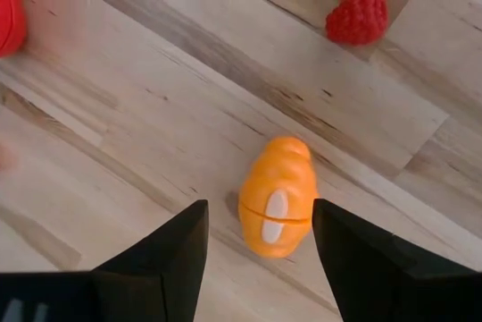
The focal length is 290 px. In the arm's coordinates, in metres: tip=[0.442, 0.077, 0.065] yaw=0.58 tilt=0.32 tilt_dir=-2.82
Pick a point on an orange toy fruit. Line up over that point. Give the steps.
Orange toy fruit: pixel (278, 193)
Spot straight below the gripper: (282, 176)
Offset right in the image ≈ -0.002 m
Offset up in the image ≈ -0.008 m
Image right, in the arm's axes = (cos(yaw), sin(yaw)) = (cos(0.58), sin(0.58)) = (0.836, 0.548)
Image up, in the arm's axes = (-sin(yaw), cos(yaw)) = (-0.548, 0.836)
Move = offset right · image right + offset up · image up = -0.002 · (0.836, 0.548) + (-0.008) · (-0.548, 0.836) = (0.003, -0.008) m
New position = tip + move = (0.442, 0.077) + (0.003, -0.008) = (0.445, 0.069) m
Distance to move = √(0.003² + (-0.008)²) = 0.009 m
Already lined up (within 0.02 m)? 0.009 < 0.02, so yes
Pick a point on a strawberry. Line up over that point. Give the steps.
Strawberry: pixel (357, 21)
Spot straight below the gripper: (282, 176)
Offset right in the image ≈ 0.029 m
Offset up in the image ≈ 0.072 m
Image right, in the arm's axes = (cos(yaw), sin(yaw)) = (cos(0.58), sin(0.58)) = (0.836, 0.548)
Image up, in the arm's axes = (-sin(yaw), cos(yaw)) = (-0.548, 0.836)
Move = offset right · image right + offset up · image up = 0.029 · (0.836, 0.548) + 0.072 · (-0.548, 0.836) = (-0.015, 0.076) m
New position = tip + move = (0.442, 0.077) + (-0.015, 0.076) = (0.427, 0.153) m
Distance to move = √((-0.015)² + 0.076²) = 0.077 m
Already lined up (within 0.02 m)? 0.077 ≥ 0.02, so no
